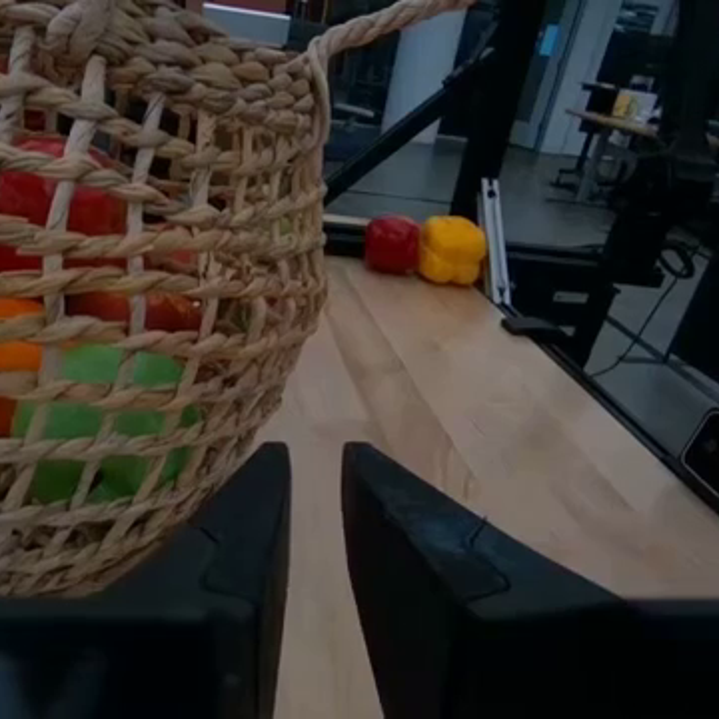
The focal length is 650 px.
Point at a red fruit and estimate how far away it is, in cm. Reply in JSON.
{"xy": [392, 236], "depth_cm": 67.5}
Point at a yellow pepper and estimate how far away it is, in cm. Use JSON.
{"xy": [454, 242], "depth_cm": 67.2}
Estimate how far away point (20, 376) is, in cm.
20.1
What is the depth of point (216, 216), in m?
0.235
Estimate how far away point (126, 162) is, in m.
0.218
